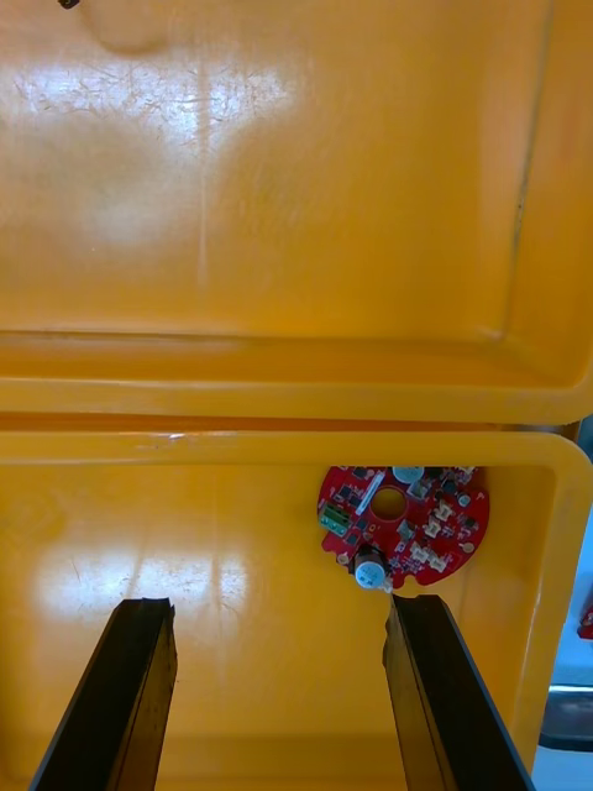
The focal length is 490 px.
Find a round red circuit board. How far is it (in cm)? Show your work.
Pixel: (429, 528)
Edge pixels: (322, 526), (485, 528)
Size in pixels = sqrt((485 - 322)^2 + (528 - 526)^2) = 163 px
Physical size: about 8.8 cm
Depth = focal length * physical size / size in pixels = 490 * 8.8 / 163 = 26.5 cm
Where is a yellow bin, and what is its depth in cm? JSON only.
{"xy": [277, 660], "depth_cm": 30.4}
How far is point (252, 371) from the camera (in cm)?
20.3
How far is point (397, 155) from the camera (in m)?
0.22
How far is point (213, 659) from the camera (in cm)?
30.3
